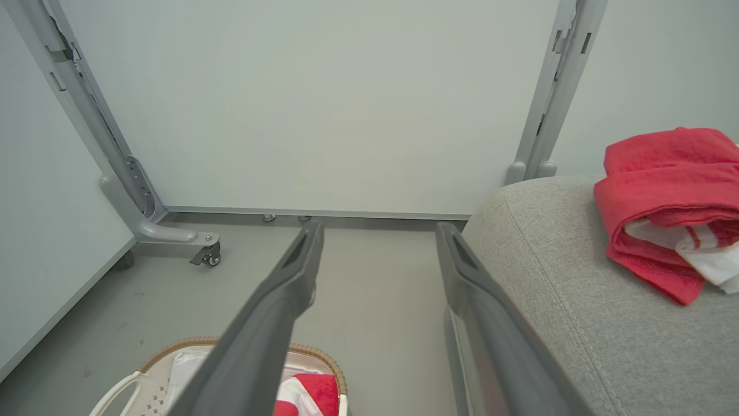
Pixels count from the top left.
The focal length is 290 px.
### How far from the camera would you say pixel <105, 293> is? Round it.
It's 66 cm away.

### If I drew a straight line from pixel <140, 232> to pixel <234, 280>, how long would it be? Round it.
My estimate is 26 cm.

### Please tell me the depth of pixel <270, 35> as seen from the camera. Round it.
The depth is 54 cm.

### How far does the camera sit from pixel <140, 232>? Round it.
Roughly 68 cm.

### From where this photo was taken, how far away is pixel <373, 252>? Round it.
75 cm from the camera.

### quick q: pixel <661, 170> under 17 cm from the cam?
no

